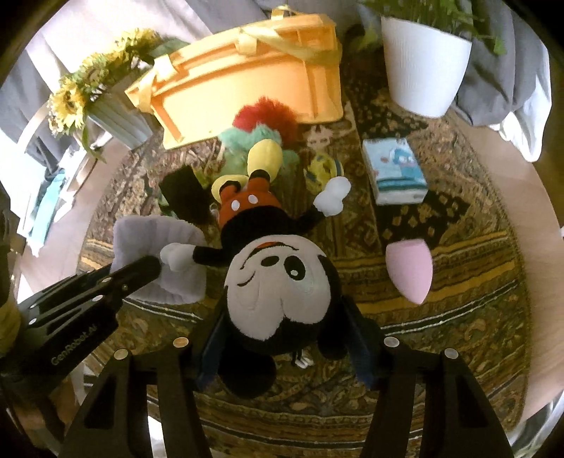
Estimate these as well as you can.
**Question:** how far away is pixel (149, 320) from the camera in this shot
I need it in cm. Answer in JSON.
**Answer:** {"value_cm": 19.1}

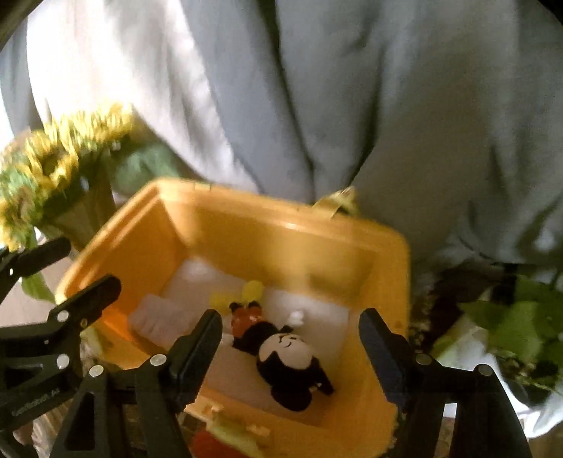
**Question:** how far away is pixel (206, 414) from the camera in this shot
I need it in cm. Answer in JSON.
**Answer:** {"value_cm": 9.3}

